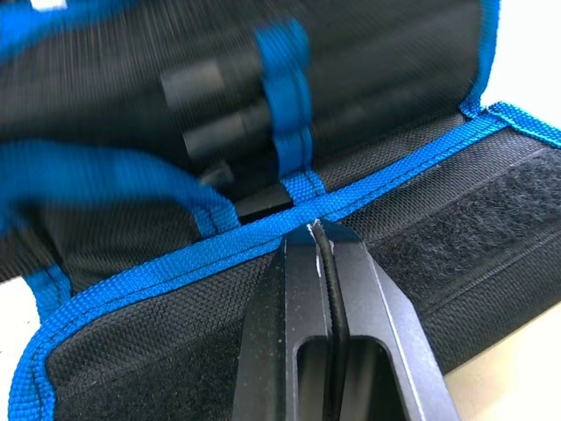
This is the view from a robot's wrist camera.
**Which has the larger depth value, pixel (448, 98) or pixel (317, 24)? Format: JSON**
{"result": "pixel (448, 98)"}

**Q: distance between pixel (514, 139) and pixel (317, 24) in metres? Format: JSON**
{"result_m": 0.083}

**Depth ordering question: pixel (167, 77) in front of pixel (514, 139) relative to the camera? Format: JSON**
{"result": true}

